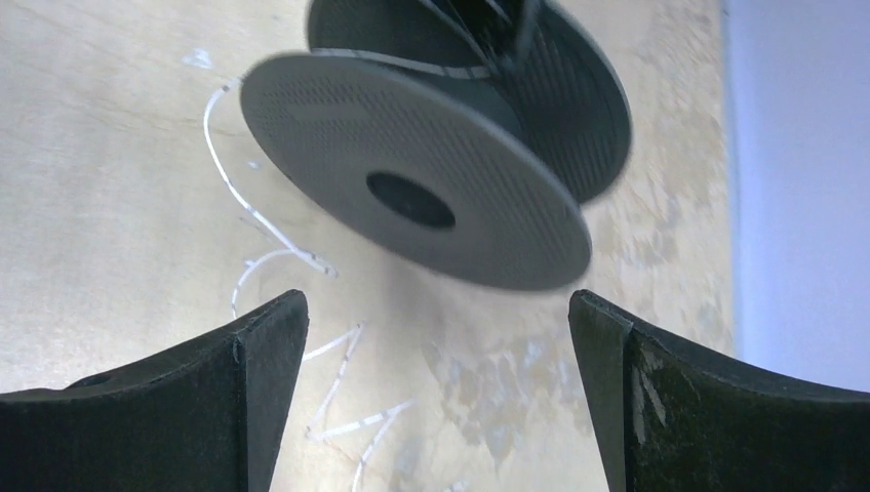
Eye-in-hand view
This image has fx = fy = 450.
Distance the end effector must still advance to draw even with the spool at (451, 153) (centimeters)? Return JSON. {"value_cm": 5.4}
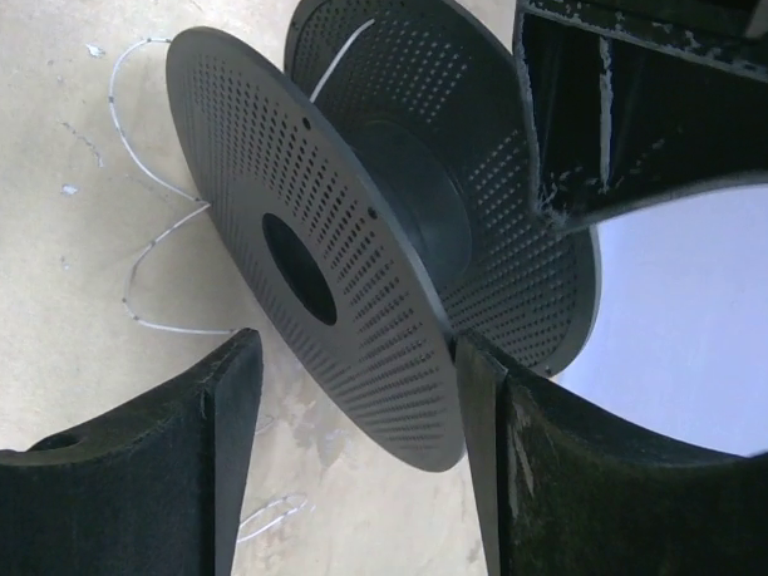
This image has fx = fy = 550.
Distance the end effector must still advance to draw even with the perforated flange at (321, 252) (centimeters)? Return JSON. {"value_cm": 3.8}
